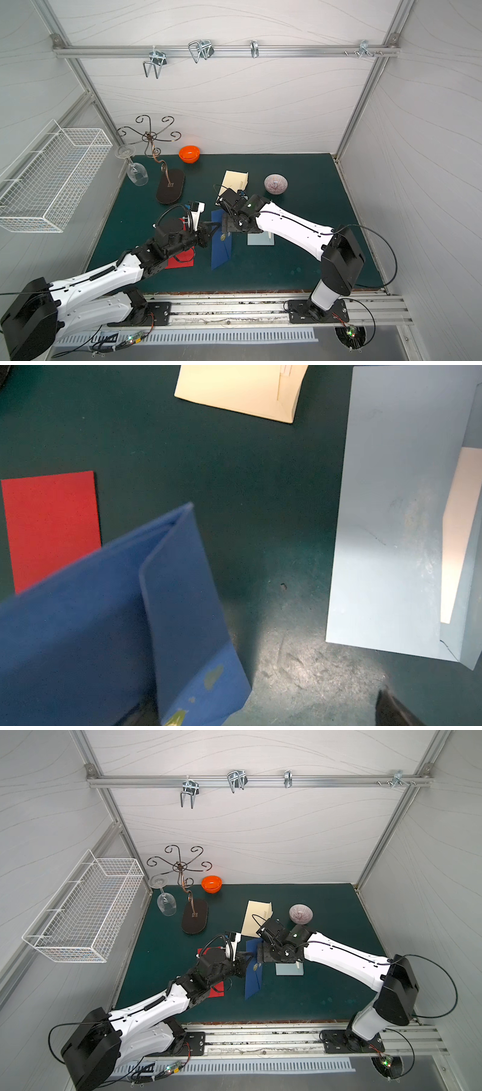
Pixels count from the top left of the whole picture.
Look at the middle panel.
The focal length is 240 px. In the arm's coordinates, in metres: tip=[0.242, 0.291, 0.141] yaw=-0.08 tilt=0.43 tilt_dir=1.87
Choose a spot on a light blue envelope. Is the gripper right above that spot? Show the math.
Light blue envelope: pixel (396, 531)
Spot straight below the gripper: (287, 622)
Gap right in the image ≈ 0.089 m
Gap up in the image ≈ 0.078 m
Image right, in the arm's axes = (cos(yaw), sin(yaw)) = (cos(-0.08), sin(-0.08)) = (0.997, -0.080)
Image up, in the arm's axes = (-sin(yaw), cos(yaw)) = (0.080, 0.997)
Move = gap right × image right + gap up × image up = 0.089 × (0.997, -0.080) + 0.078 × (0.080, 0.997) = (0.095, 0.071) m
New position = tip + move = (0.242, 0.291) + (0.095, 0.071) = (0.337, 0.362) m
Distance to move = √(0.095² + 0.071²) = 0.119 m
Lined up (within 0.02 m)? 0.119 ≥ 0.02, so no
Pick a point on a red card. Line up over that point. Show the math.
Red card: pixel (49, 524)
Spot straight below the gripper: (287, 622)
Gap right in the image ≈ -0.251 m
Gap up in the image ≈ 0.087 m
Image right, in the arm's axes = (cos(yaw), sin(yaw)) = (cos(-0.08), sin(-0.08)) = (0.997, -0.080)
Image up, in the arm's axes = (-sin(yaw), cos(yaw)) = (0.080, 0.997)
Move = gap right × image right + gap up × image up = -0.251 × (0.997, -0.080) + 0.087 × (0.080, 0.997) = (-0.243, 0.107) m
New position = tip + move = (0.242, 0.291) + (-0.243, 0.107) = (-0.001, 0.398) m
Distance to move = √((-0.243)² + 0.107²) = 0.266 m
Lined up already (within 0.02 m)? 0.266 ≥ 0.02, so no
